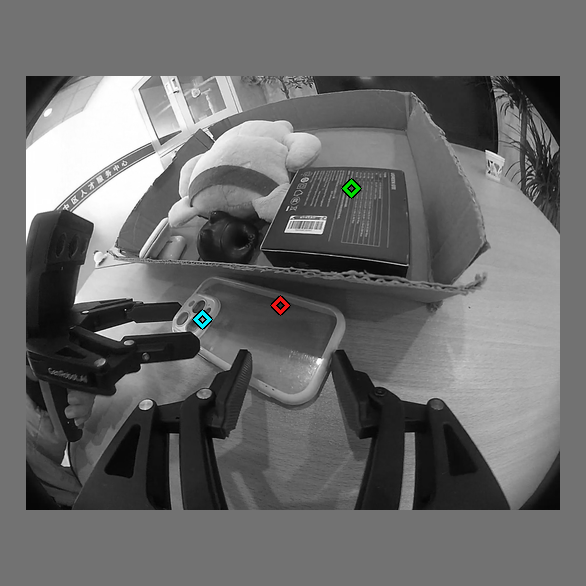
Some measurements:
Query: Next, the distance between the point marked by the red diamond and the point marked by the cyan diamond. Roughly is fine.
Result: Around 7 centimetres, point to point.
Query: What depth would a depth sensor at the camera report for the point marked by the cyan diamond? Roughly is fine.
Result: Close to 17 centimetres.
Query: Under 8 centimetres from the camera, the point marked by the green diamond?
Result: no
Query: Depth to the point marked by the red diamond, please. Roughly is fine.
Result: 17 centimetres.
